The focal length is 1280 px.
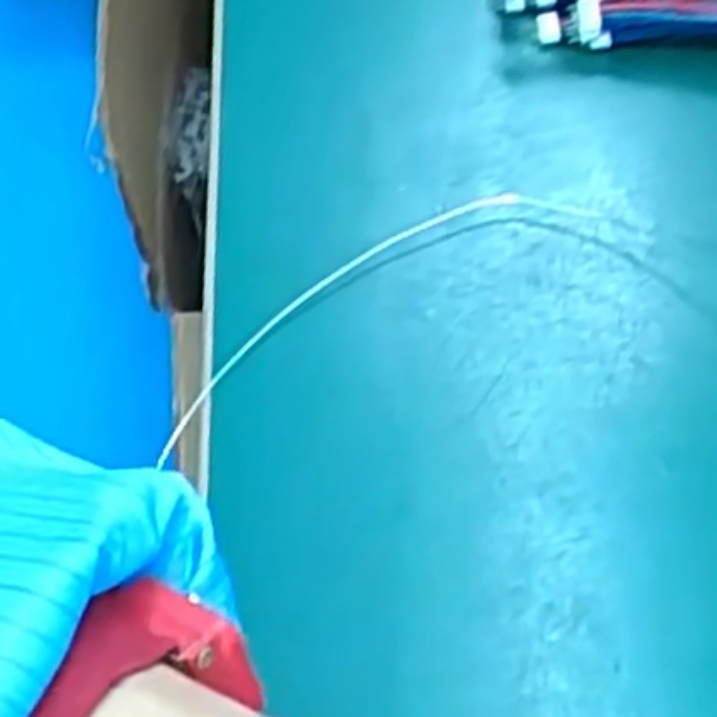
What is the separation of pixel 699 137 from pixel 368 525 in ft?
0.53

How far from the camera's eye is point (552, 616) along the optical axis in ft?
1.02

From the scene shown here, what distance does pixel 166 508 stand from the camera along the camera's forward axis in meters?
0.23

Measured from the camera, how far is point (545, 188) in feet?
1.24

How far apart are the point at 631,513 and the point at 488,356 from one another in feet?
0.19

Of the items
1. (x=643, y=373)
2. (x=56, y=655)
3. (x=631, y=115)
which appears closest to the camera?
(x=56, y=655)

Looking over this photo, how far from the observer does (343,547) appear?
322 mm

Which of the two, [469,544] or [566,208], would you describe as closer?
[469,544]

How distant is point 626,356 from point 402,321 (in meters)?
0.06

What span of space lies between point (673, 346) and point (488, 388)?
0.180 feet

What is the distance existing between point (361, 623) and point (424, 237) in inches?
4.62

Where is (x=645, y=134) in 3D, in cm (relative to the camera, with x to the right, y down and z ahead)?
(8.7, -6.8, 38.9)

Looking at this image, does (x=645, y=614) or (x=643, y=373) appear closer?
(x=645, y=614)

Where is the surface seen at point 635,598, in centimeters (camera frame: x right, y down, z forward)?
(6.8, 5.9, 31.6)

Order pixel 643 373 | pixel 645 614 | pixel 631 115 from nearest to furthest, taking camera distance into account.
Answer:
pixel 645 614 < pixel 643 373 < pixel 631 115

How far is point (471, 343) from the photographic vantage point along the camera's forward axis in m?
0.35

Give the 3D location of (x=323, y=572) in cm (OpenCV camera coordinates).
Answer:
(-0.9, 5.3, 31.9)

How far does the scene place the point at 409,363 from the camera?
0.35 metres

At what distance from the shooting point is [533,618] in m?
0.31

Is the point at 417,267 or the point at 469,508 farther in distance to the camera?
the point at 417,267

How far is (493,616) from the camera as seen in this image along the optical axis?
31.0 cm

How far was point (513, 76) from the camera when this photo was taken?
1.401ft

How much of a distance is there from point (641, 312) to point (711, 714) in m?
0.11
